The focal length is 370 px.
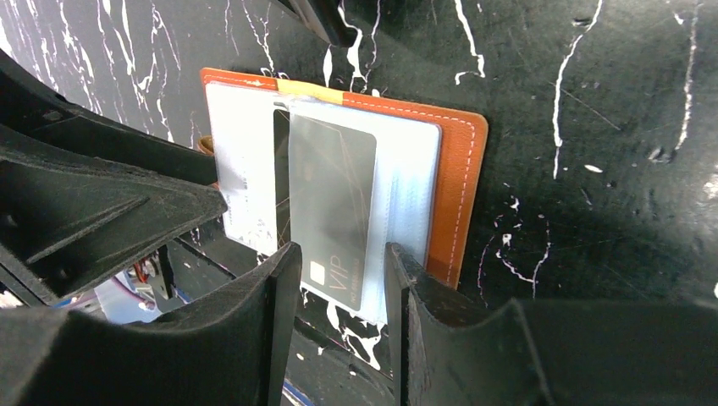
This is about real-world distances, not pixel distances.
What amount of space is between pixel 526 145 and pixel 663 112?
0.034 metres

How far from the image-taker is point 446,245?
14.2 centimetres

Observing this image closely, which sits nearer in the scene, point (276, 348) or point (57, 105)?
point (276, 348)

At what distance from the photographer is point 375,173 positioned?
144mm

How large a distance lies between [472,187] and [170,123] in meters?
0.225

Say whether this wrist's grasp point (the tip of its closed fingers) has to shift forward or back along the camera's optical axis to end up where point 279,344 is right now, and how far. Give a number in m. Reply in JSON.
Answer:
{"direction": "back", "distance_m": 0.042}

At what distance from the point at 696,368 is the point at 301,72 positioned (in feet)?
0.536

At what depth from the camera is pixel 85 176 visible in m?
0.148

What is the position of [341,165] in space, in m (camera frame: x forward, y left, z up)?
(0.153, 0.007, 0.017)

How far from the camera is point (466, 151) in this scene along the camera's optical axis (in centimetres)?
12.4

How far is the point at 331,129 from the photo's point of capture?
150 mm

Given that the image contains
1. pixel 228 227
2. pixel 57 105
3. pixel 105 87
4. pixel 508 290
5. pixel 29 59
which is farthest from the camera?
pixel 29 59

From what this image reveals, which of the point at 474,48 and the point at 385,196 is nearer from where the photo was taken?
the point at 474,48

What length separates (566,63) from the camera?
3.99 inches

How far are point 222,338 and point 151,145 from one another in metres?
0.168

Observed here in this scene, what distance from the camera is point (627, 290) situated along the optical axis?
0.361 feet

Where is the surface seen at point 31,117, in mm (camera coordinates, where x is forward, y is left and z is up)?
(169, 153, 41)

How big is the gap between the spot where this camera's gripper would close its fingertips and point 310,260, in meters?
0.039

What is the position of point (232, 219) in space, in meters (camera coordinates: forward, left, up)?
(0.215, 0.075, -0.007)

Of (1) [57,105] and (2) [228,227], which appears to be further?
(2) [228,227]

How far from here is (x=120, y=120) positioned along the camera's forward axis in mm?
318

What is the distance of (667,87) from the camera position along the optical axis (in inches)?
3.54

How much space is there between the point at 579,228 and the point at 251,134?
14.5 centimetres

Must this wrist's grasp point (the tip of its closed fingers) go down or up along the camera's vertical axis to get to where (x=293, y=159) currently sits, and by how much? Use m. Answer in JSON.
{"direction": "up", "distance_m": 0.039}

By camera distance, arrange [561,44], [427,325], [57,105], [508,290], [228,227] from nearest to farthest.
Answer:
[427,325] < [561,44] < [508,290] < [57,105] < [228,227]

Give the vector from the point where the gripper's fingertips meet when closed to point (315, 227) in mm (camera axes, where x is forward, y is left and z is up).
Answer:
(25, 13, 8)

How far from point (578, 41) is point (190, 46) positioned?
202mm
